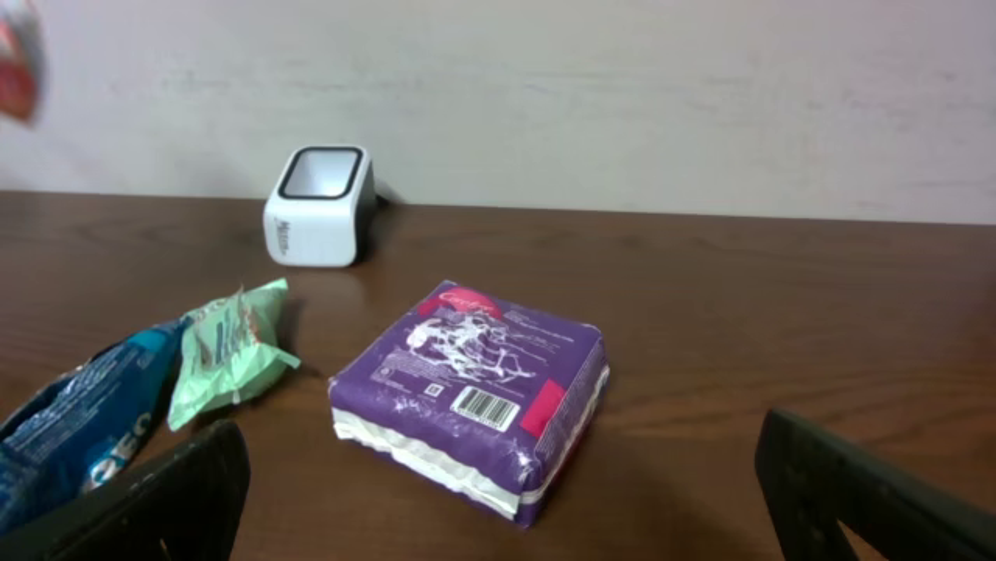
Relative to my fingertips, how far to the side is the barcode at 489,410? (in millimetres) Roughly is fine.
3 millimeters to the left

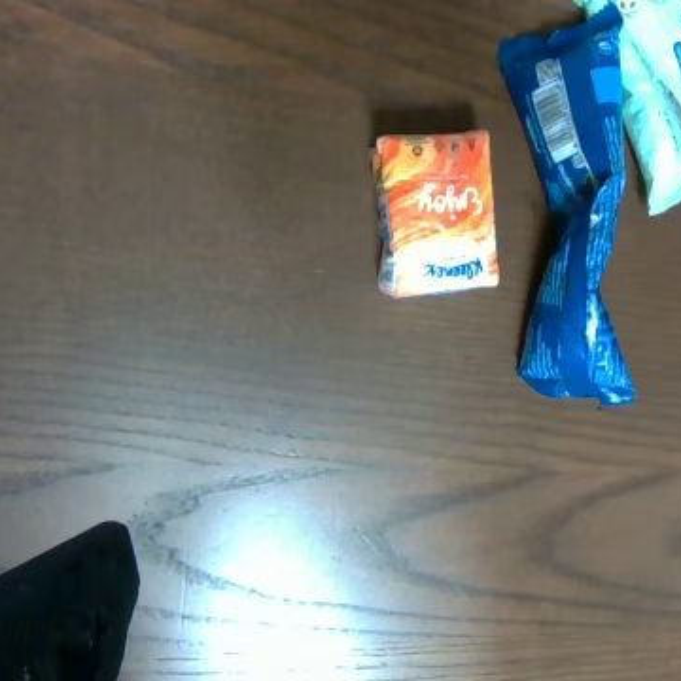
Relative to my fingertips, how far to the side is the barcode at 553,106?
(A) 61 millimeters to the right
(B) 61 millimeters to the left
(A) 61 millimeters to the right

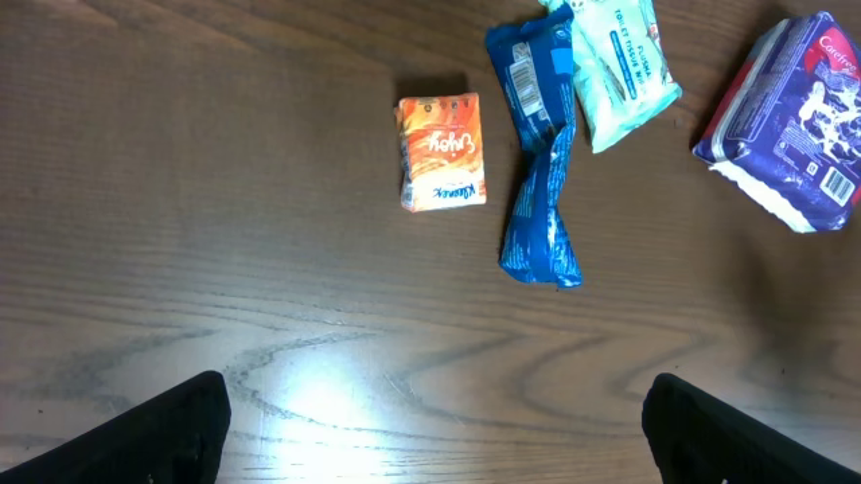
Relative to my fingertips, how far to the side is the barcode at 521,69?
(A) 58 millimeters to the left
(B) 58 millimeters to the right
(B) 58 millimeters to the right

